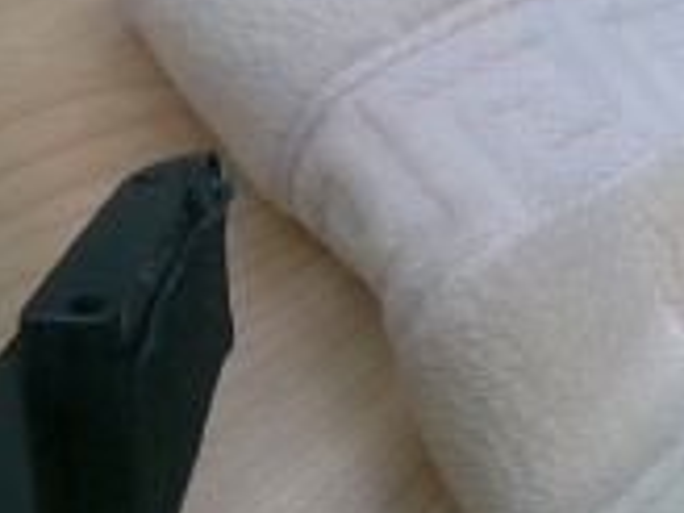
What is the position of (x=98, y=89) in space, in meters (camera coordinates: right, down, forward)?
(-0.059, -0.041, 0.219)

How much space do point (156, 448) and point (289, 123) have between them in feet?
0.312

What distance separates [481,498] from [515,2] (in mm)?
90

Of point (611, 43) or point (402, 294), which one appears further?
point (611, 43)

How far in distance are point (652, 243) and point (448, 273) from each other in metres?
0.036

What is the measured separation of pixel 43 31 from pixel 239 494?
5.11 inches

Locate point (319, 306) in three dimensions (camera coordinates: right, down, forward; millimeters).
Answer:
(-5, 10, 191)

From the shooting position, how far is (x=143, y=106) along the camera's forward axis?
0.217 metres

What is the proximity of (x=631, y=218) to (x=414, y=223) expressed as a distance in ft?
0.123

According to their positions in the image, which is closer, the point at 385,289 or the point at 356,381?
the point at 385,289

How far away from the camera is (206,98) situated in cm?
18.3

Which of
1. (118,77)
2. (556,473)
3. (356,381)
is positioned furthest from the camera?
(118,77)

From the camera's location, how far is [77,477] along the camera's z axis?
2.94 inches

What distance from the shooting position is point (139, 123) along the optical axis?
0.215m

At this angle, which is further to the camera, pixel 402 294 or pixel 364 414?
pixel 364 414

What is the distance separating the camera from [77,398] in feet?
0.237

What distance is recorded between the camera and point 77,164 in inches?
8.15

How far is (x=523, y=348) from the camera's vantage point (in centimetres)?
13.9

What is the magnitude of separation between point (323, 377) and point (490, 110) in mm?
63

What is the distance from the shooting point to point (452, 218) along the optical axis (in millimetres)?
145

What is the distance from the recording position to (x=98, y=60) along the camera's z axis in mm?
224

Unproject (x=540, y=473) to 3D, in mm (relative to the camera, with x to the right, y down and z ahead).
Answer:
(29, 32, 137)

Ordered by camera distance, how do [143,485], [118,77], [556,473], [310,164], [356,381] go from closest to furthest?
[143,485], [556,473], [310,164], [356,381], [118,77]
